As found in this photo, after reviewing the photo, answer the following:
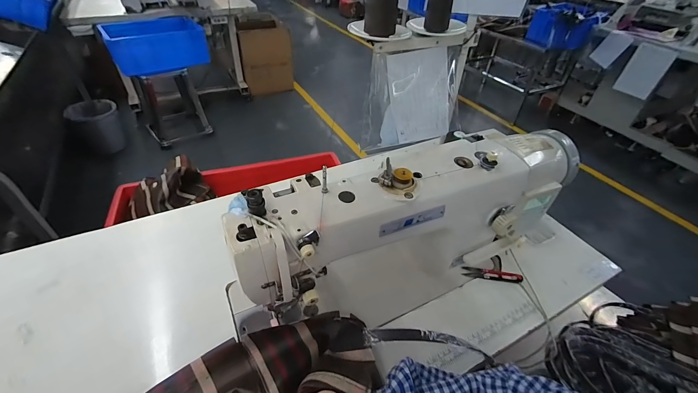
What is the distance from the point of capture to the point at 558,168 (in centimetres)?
54.0

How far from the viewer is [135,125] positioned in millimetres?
2328

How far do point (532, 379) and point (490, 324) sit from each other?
0.500 ft

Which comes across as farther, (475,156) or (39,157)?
(39,157)

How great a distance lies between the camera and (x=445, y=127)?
81.4 cm

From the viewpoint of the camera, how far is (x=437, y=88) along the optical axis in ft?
2.530

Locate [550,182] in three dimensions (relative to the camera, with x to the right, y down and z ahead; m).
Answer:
(0.345, -0.023, 0.530)

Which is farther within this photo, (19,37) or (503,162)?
(19,37)

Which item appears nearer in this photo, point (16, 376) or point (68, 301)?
point (16, 376)

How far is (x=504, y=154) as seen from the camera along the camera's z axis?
1.586ft

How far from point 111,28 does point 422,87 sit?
2.045 m

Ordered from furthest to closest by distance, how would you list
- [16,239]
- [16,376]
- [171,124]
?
[171,124], [16,239], [16,376]

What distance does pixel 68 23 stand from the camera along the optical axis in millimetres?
1995

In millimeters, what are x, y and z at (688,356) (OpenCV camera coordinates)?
(748, 353, 683)

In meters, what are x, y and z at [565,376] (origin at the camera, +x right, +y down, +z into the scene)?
(0.436, 0.361, 0.623)

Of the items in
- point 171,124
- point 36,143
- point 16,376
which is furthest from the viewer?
point 171,124

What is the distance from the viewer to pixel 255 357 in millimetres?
447

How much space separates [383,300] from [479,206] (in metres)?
0.248

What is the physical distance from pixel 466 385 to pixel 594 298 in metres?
0.820

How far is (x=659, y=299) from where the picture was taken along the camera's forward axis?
139.0 cm

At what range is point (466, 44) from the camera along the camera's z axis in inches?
27.28

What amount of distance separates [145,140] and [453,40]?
2.310 metres

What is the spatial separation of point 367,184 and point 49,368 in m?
0.535
